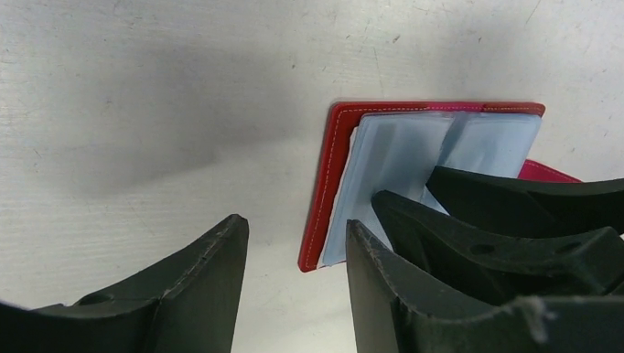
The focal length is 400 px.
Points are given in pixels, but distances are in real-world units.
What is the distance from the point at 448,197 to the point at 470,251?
2.95 inches

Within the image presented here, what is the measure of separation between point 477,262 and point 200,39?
0.13 m

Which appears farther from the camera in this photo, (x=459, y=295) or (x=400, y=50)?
(x=400, y=50)

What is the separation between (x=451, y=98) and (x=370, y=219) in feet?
0.27

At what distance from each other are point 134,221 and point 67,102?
58mm

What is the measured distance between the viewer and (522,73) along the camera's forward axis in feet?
0.78

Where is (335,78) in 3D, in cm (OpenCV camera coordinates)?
(1.1, -4.5, 18.0)

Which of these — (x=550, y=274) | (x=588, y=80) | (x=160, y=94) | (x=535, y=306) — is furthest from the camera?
(x=588, y=80)

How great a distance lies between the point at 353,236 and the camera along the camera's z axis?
0.389 feet

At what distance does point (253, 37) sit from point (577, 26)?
20.5cm

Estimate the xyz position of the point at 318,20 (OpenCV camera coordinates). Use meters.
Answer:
(0.003, -0.064, 0.163)

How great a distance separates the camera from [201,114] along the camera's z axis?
0.16 metres

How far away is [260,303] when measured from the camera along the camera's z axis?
0.24 metres

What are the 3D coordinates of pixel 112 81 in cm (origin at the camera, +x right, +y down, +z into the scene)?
(-7.1, -3.4, 13.9)

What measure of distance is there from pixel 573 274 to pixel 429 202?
0.13 m

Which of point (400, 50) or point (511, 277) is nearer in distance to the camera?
point (511, 277)

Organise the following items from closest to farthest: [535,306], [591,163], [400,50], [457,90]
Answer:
[535,306] < [400,50] < [457,90] < [591,163]

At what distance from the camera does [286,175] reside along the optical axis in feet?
0.65

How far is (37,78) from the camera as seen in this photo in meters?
0.13

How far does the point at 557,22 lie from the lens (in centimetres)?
22.9

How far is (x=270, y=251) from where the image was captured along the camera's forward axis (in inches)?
8.58

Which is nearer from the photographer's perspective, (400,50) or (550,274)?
(550,274)

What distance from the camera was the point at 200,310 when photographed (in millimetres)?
88
